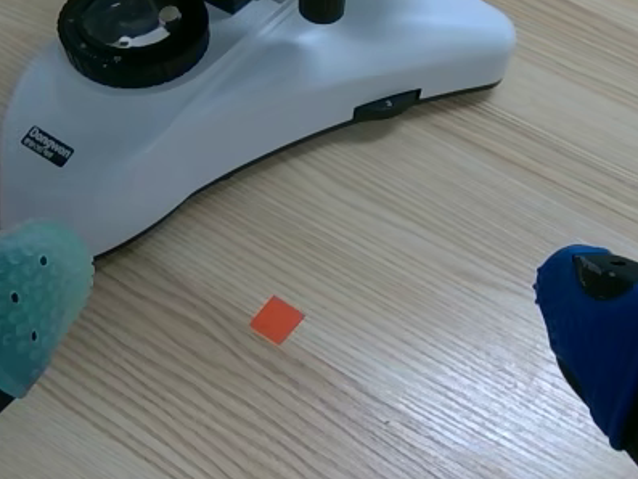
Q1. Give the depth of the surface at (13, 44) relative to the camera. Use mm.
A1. It's about 390 mm away.

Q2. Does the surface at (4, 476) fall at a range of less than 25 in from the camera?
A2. yes

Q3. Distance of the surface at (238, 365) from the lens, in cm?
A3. Depth: 29.0 cm.

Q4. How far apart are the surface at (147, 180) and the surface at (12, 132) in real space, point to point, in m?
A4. roughly 0.063 m

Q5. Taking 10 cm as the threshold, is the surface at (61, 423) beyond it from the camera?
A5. yes

